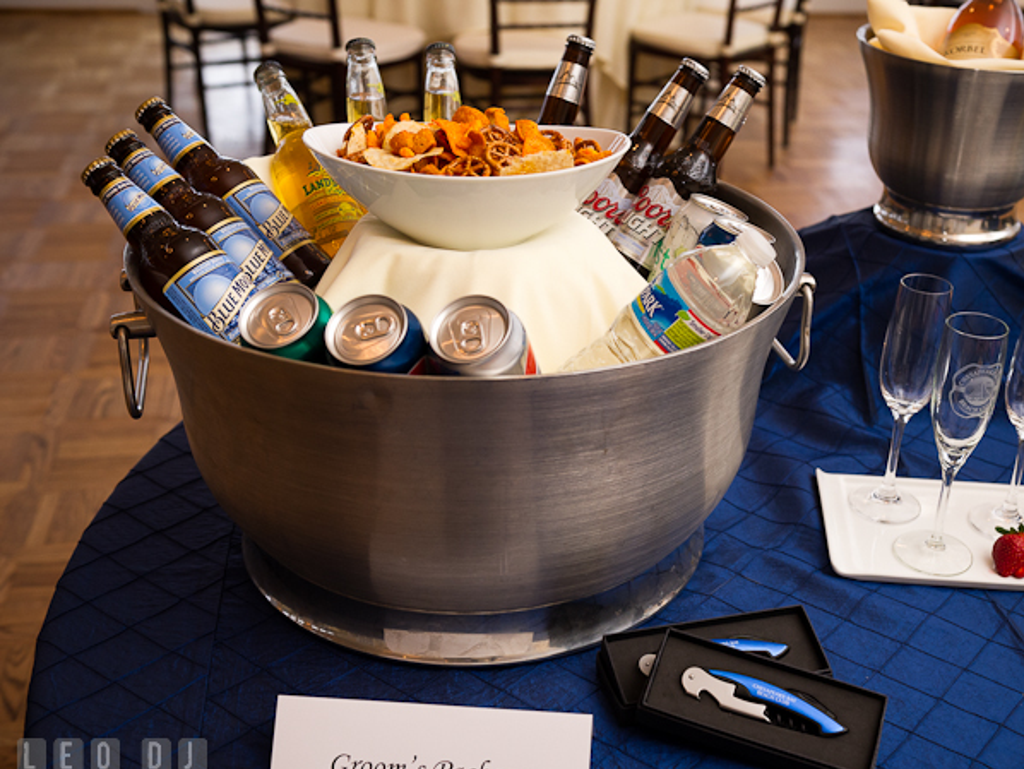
Quick question, how long is the champagne flute near <956, 427>? (in metres) Use a full sentence.
Answer:
The length of the champagne flute near <956, 427> is about 0.192 m.
distance camera the silver ice bucket near <473, 480>
(in metres) Use a full sentence.
Answer:
The z-distance from the camera to the silver ice bucket near <473, 480> is 0.767 m.
Measure the straight-line distance from the white bowl near <470, 196> to the white place card near <430, 754>. (in metres) Use a full sentence.
Answer:
Going straight from the white bowl near <470, 196> to the white place card near <430, 754> covers 0.362 m.
